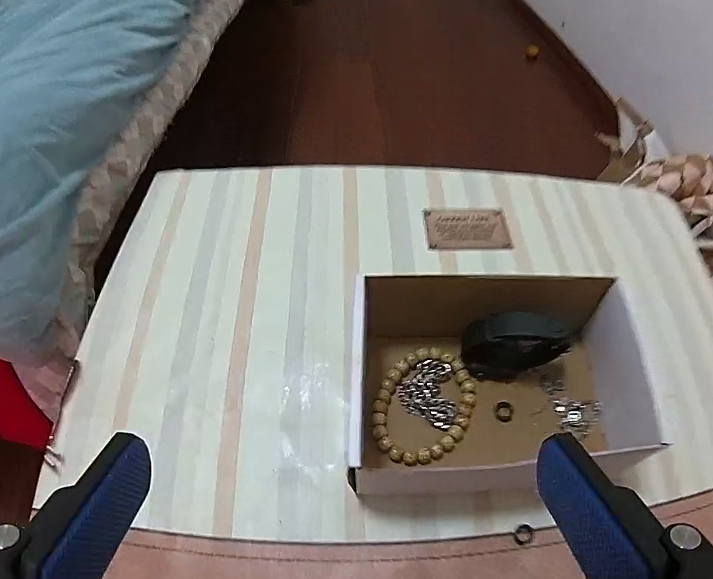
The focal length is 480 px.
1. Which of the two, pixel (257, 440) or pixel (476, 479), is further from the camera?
Pixel (257, 440)
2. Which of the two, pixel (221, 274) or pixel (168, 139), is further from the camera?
Pixel (168, 139)
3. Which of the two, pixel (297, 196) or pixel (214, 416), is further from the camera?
Pixel (297, 196)
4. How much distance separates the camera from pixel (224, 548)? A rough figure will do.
25 centimetres
